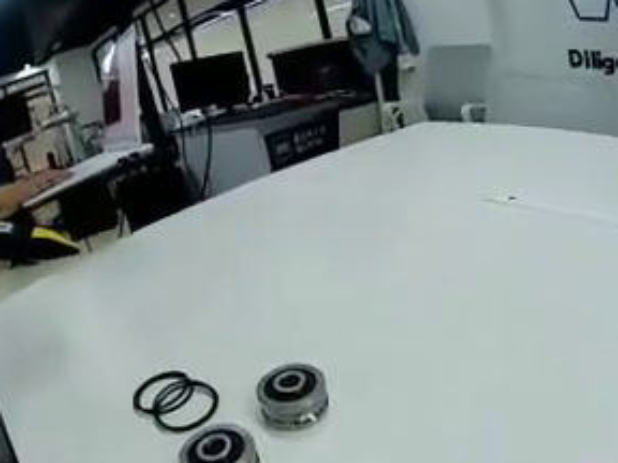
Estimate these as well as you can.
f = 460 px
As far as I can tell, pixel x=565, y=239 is 42.1 centimeters from the camera.
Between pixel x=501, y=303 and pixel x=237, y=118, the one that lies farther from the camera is pixel x=237, y=118.
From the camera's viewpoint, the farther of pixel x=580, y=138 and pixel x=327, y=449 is pixel x=580, y=138.
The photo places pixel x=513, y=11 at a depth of 212.3 centimeters.
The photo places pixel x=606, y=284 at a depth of 33.0 centimeters.
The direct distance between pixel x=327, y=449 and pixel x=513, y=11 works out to 259.4 centimeters.
